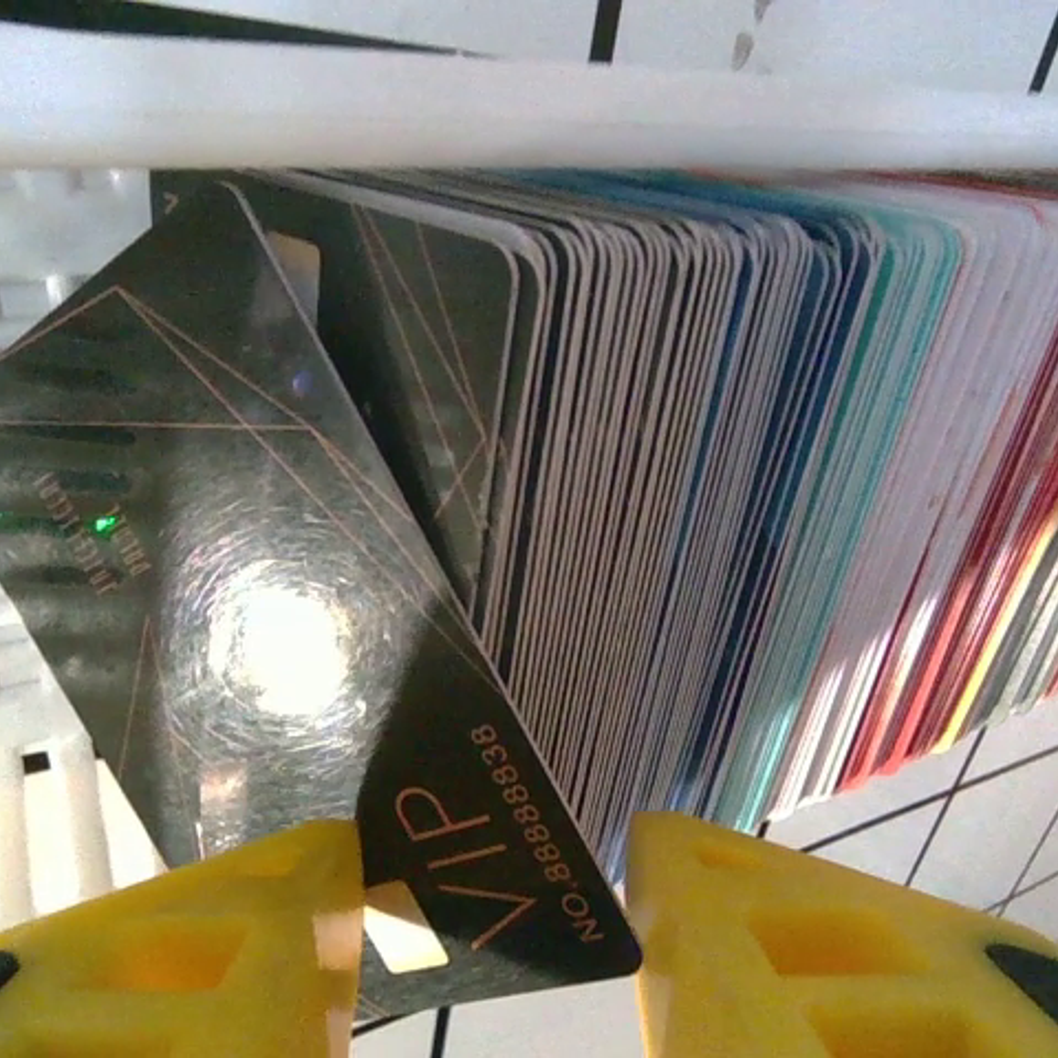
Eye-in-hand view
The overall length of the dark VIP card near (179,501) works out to 81 mm.
